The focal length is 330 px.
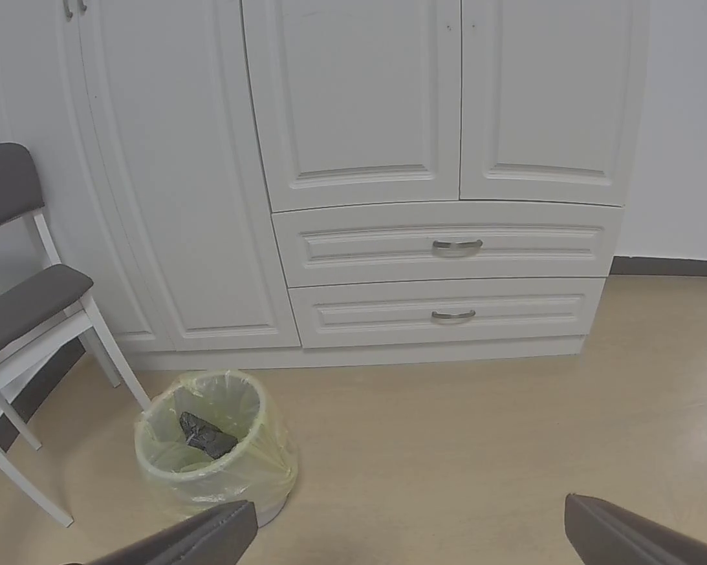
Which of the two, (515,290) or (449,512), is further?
(515,290)

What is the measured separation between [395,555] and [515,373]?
56.4 centimetres

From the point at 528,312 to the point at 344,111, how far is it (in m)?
0.629

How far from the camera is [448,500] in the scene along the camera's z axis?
0.527 metres

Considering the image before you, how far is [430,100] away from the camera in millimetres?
596

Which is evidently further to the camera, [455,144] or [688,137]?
[688,137]

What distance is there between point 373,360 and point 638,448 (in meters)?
0.709

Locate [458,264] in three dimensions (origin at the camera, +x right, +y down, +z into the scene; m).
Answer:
(0.237, -0.045, 0.736)

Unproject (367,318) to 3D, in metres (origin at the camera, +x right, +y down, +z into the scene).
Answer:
(0.034, 0.088, 0.832)

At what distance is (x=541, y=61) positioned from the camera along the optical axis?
52.7cm

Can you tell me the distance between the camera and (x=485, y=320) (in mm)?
799

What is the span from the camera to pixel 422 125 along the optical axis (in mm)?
620

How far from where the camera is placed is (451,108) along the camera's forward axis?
0.597 metres

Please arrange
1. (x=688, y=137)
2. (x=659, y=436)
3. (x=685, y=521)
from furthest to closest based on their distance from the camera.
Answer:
(x=688, y=137)
(x=659, y=436)
(x=685, y=521)

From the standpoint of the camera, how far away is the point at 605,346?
84.2 cm

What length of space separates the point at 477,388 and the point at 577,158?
591mm

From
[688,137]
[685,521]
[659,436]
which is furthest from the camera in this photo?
[688,137]

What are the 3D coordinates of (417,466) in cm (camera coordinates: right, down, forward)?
(12.5, 37.4, 60.8)

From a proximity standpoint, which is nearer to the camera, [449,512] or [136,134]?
[449,512]

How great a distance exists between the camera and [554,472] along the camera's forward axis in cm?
52.9

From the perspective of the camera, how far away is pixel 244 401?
0.560m

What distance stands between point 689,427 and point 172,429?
1161 millimetres

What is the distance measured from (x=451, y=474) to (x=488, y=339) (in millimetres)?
380
